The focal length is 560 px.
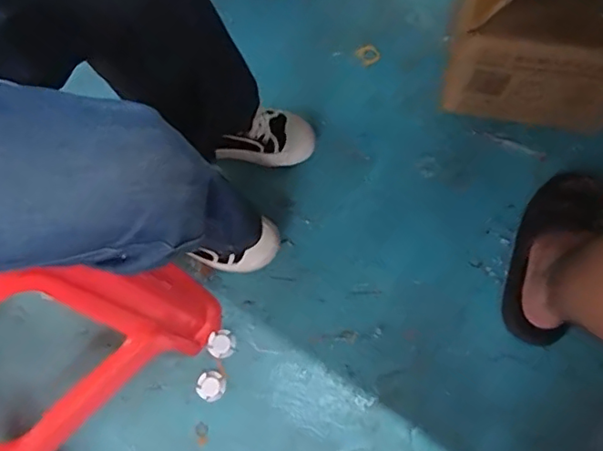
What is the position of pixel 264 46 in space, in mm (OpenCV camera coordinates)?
(-66, -320, 998)

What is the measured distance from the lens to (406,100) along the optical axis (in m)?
0.948

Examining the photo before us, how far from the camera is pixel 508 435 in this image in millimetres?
773

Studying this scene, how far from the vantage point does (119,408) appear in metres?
0.792

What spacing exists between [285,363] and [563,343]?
38.7 centimetres

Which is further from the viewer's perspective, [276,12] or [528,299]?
[276,12]

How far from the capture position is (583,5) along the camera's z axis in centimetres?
68.1

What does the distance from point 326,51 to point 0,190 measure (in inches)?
29.84

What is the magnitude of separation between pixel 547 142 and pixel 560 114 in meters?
0.062

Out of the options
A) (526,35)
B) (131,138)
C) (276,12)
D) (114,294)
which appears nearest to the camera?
(131,138)

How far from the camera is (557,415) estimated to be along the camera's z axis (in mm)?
757

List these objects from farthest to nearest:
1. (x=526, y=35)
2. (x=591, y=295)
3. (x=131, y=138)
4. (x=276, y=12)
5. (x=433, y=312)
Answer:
1. (x=276, y=12)
2. (x=433, y=312)
3. (x=526, y=35)
4. (x=591, y=295)
5. (x=131, y=138)

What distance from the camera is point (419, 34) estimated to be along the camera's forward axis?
99.3cm

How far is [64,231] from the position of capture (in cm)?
36.4

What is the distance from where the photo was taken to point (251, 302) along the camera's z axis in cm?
84.3

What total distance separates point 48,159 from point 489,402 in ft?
2.217

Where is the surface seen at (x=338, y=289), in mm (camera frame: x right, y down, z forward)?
(56, 97, 855)

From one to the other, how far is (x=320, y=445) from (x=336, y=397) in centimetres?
6.8

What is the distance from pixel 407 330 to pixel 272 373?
0.207m

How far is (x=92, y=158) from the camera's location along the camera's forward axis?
355mm

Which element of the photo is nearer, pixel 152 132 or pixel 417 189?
pixel 152 132

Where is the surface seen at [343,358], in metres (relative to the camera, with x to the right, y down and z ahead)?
(0.061, 0.193, 0.815)

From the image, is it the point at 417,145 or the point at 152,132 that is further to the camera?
the point at 417,145
